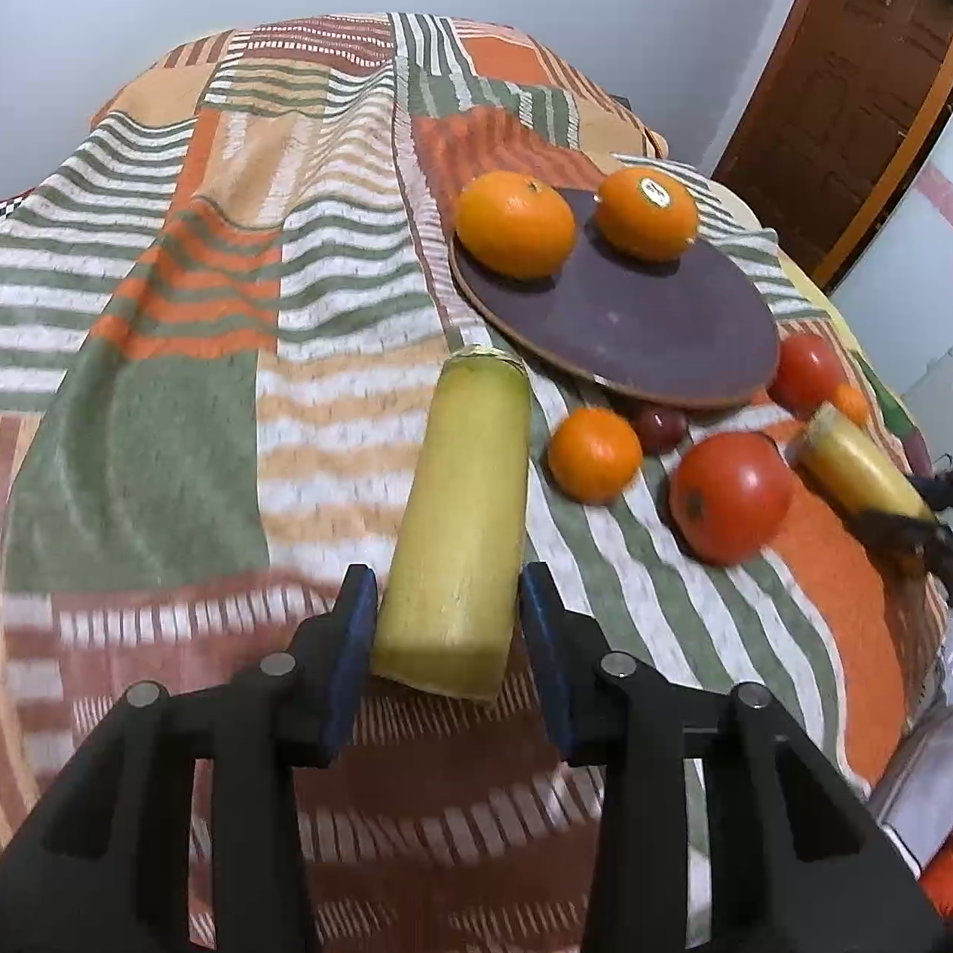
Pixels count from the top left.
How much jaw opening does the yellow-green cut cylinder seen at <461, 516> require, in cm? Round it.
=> About 3 centimeters.
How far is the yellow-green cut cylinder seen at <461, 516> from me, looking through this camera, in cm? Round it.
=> It's about 12 centimeters away.
